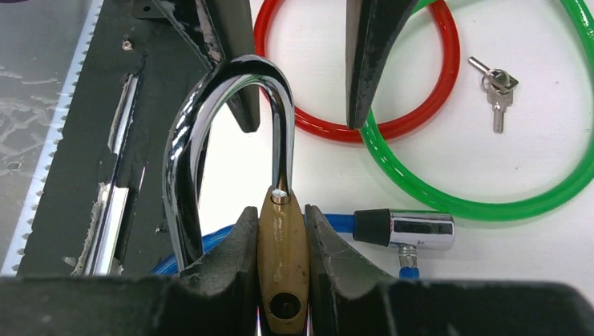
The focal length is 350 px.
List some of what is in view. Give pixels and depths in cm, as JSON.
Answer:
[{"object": "brass padlock", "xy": [283, 257], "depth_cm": 10.9}]

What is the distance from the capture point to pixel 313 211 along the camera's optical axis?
0.440 feet

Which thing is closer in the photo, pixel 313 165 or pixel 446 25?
pixel 313 165

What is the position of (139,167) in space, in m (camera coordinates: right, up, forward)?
(-0.121, 0.001, 0.261)

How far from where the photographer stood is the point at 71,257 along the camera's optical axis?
23.6 cm

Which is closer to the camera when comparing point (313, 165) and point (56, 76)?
point (313, 165)

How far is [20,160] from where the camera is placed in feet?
0.870

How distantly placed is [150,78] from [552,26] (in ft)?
1.110

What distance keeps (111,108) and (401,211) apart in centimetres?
23.7

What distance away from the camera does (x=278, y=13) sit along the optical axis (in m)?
0.312

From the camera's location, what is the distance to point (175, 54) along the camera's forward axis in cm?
29.7

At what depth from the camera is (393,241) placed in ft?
0.711

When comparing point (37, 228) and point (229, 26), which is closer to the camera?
point (229, 26)

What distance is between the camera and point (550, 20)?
0.965ft

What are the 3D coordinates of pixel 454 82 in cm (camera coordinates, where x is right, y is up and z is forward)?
(12.1, 6.6, 27.0)

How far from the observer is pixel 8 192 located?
0.839 ft

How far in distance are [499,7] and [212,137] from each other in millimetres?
267
